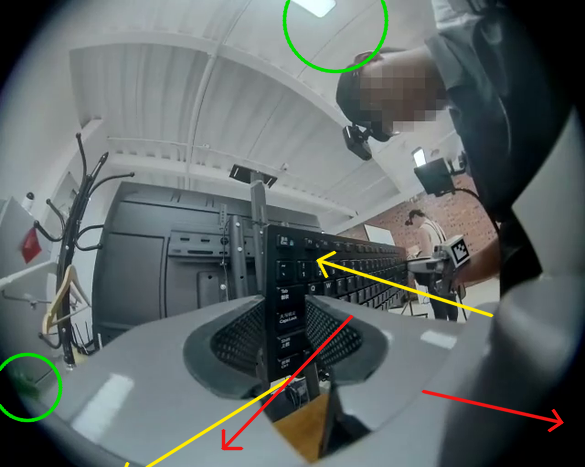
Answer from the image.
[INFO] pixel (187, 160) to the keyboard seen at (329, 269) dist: 2.2 m
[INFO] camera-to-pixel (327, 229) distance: 4.8 m
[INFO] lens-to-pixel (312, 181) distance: 2.6 m
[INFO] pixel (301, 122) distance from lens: 1.4 m
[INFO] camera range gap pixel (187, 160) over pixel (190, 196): 0.9 m
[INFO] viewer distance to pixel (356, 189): 3.0 m
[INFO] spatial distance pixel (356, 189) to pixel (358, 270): 3.4 m
